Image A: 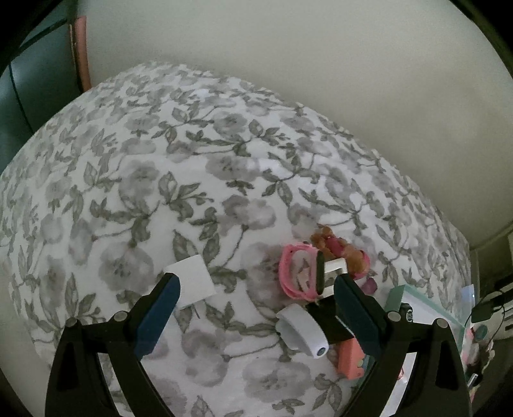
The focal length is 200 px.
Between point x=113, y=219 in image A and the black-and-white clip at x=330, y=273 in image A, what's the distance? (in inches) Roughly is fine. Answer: 10 inches.
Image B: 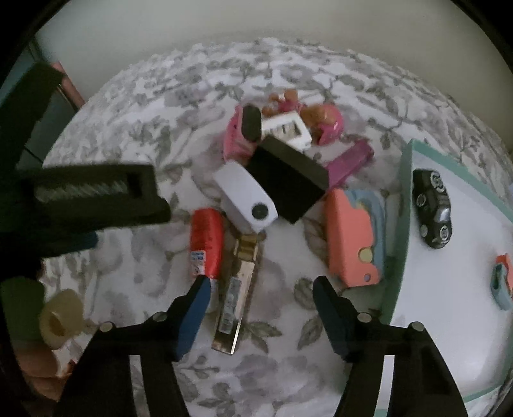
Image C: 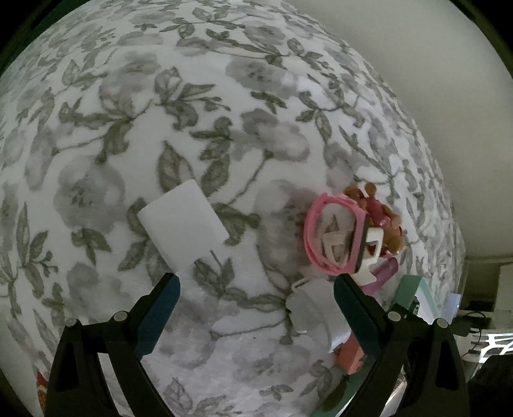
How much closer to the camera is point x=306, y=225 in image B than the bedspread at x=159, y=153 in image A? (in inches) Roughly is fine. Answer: 4 inches.
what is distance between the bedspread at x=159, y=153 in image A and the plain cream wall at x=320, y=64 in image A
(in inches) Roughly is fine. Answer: 15 inches.
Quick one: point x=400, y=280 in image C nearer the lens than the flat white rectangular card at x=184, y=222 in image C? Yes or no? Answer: No.
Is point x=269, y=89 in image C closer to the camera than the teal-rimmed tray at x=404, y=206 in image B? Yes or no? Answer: No.
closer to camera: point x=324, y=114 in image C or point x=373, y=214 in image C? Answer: Point x=373, y=214 in image C.
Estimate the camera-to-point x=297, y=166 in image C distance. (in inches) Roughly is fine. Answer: 6 inches.
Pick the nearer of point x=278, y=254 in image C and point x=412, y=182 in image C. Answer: Point x=278, y=254 in image C.
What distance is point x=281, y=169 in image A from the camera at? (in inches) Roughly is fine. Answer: 11 inches.
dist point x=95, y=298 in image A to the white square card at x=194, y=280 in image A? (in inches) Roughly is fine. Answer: 5 inches.
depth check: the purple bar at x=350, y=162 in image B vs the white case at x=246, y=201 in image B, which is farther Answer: The purple bar.
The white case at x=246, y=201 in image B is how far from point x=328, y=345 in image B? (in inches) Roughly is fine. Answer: 4 inches.
